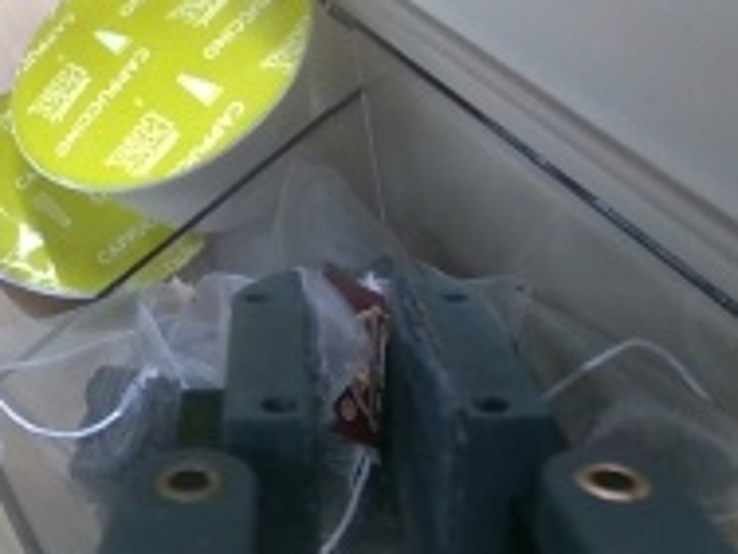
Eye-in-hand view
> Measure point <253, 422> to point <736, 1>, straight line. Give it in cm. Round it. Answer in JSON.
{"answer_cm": 5}
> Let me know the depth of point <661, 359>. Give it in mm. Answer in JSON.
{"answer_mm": 106}
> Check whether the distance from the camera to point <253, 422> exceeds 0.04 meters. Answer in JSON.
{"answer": true}
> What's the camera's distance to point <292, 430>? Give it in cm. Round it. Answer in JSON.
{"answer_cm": 7}
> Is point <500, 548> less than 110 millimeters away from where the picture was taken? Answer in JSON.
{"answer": true}
